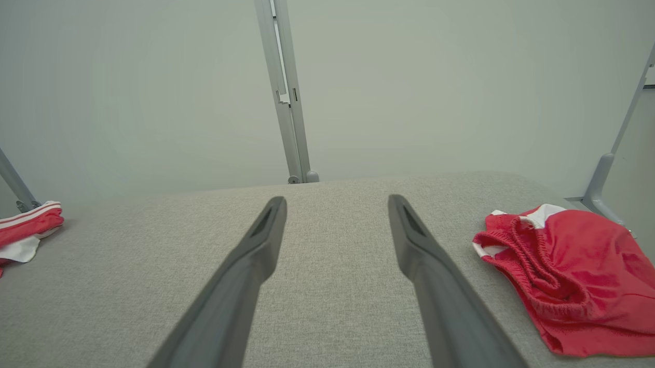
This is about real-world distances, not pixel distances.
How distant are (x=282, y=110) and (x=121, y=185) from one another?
0.622 metres

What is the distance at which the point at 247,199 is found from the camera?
45.9cm

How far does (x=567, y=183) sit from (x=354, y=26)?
32.72 inches

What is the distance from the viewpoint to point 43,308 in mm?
279

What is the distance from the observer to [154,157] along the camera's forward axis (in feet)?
2.608

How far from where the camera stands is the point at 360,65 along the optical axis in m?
0.669

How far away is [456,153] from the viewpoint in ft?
2.538

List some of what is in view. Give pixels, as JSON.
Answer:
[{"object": "garment", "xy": [577, 277]}]

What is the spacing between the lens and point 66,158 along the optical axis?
801mm

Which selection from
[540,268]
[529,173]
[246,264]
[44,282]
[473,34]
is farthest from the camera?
[529,173]

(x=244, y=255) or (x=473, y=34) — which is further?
(x=473, y=34)

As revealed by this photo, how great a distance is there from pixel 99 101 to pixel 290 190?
688mm

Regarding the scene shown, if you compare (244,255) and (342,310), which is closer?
(244,255)

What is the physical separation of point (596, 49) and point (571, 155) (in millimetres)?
300

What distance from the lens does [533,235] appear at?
0.257 metres

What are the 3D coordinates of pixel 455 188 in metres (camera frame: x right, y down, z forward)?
(0.217, 0.008, 0.433)

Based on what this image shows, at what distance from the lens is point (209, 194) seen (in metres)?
0.508

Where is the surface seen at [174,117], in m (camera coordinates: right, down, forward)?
(-0.447, -0.193, 0.735)
